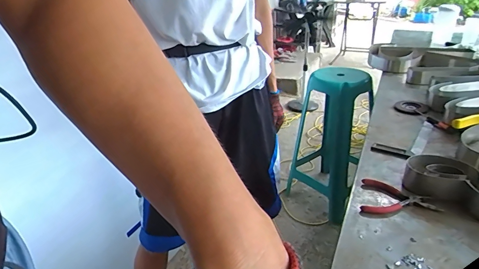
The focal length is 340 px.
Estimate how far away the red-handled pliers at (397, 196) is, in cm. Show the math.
Opposite edges: (361, 205), (442, 211)
Real size parallel to the image plane ≈ 16.3 cm
Apparent size = √((442 - 361)² + (211 - 205)²) = 81 px
Distance = focal length · real size / apparent size = 340 · 16.3 / 81 = 68.4 cm
